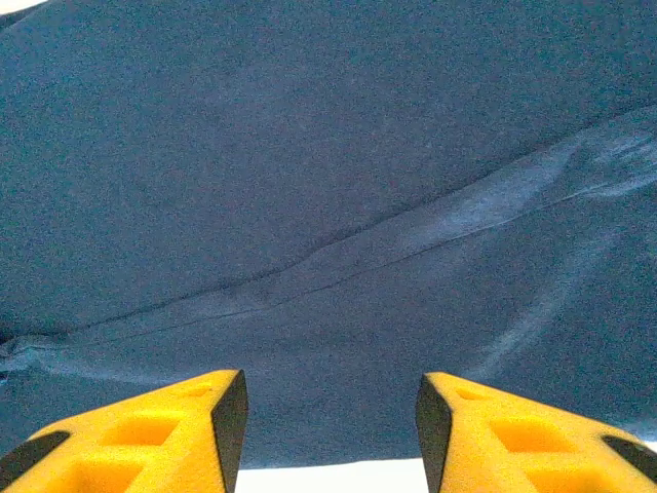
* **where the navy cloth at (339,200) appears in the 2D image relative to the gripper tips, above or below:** above
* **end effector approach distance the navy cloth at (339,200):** 13.6 cm
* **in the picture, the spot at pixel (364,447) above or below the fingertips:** below
